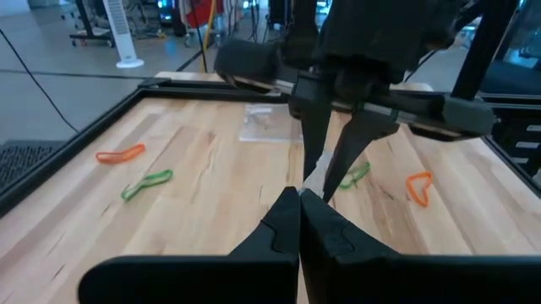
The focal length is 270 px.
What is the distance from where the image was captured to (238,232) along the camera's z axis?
0.337 m

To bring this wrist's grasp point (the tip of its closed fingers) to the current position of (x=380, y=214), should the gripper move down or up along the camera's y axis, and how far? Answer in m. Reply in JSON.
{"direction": "down", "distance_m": 0.060}

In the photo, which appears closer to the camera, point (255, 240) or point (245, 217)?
point (255, 240)

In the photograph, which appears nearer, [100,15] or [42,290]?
[42,290]

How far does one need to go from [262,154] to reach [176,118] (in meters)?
0.227

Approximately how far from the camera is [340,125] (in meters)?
0.558

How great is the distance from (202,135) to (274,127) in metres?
0.141

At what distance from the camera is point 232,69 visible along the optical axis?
0.185 meters

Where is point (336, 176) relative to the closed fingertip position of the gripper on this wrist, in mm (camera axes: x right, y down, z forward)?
(34, -3, 84)

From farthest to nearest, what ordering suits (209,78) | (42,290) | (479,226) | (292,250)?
1. (209,78)
2. (479,226)
3. (42,290)
4. (292,250)

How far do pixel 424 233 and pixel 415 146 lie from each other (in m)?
0.210

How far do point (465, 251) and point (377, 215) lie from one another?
0.103 metres

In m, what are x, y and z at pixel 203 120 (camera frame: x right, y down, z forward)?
(-0.145, -0.072, 0.570)

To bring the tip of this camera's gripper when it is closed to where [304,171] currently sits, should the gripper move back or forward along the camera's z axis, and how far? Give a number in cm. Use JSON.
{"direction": "forward", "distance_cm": 8.7}

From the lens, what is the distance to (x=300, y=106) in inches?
7.37

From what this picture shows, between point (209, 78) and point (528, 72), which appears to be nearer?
point (209, 78)

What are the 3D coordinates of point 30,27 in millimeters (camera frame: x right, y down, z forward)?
(-4113, -2158, 4599)

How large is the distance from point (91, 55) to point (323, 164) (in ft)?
14.077

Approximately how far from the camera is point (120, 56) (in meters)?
3.141

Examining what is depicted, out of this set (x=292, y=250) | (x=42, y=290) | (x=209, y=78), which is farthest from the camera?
(x=209, y=78)

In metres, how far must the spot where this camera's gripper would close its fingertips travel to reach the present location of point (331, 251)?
0.049

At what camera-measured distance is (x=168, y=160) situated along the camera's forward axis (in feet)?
1.497

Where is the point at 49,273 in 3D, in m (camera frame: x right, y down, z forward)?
(-0.239, 0.127, 0.290)

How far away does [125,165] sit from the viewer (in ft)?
1.467

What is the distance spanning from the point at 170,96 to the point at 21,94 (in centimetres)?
284.1

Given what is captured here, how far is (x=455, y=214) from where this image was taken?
1.197 feet

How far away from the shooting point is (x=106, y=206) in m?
0.371
